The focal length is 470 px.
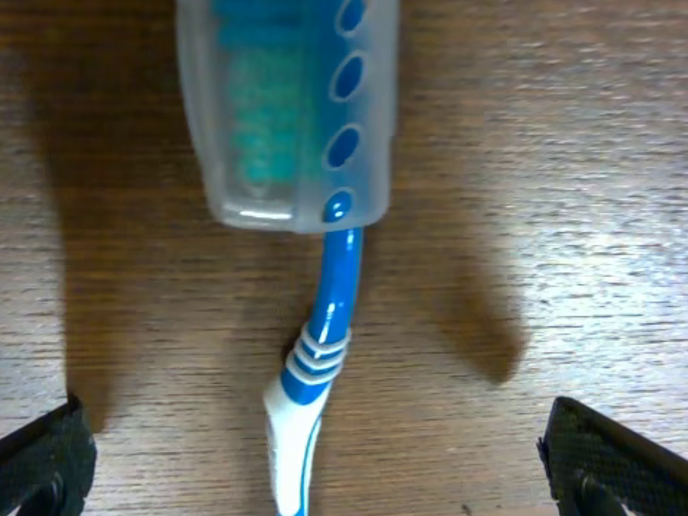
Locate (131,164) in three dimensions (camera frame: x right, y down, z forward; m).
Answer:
(-0.032, -0.014, 0.068)

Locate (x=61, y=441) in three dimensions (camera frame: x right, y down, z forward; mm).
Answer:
(-51, 33, 82)

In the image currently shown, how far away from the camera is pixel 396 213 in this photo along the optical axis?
3.08 inches

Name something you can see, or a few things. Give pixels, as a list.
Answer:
- clear head cap (288,106)

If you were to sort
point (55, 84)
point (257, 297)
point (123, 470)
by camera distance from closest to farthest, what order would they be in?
point (55, 84) → point (257, 297) → point (123, 470)

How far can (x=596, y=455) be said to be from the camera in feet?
0.262

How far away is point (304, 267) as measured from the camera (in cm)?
8.2

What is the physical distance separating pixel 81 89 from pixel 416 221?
0.175ft

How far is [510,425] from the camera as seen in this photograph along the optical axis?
113 mm

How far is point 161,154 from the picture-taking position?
0.223 feet

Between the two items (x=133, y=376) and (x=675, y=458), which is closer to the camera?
(x=675, y=458)

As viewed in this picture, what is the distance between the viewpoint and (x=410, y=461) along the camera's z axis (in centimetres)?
11.5

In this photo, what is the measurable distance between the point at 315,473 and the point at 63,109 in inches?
3.70

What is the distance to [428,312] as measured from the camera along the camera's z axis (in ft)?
0.297

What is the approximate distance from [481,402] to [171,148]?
84 millimetres

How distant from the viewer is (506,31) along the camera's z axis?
0.065 m

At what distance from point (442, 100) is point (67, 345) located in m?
0.078

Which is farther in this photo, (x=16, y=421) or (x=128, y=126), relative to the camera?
(x=16, y=421)
